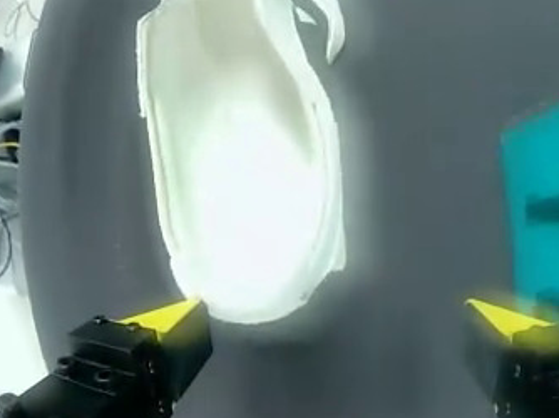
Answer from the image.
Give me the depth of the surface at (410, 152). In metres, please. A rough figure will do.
0.22 metres.
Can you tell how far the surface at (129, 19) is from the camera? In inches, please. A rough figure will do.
10 inches.
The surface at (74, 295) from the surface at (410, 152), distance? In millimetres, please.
280 millimetres.
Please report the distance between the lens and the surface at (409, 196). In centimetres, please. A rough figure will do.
22 centimetres.
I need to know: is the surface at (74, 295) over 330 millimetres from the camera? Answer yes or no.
No.
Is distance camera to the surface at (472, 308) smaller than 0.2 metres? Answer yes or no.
Yes.
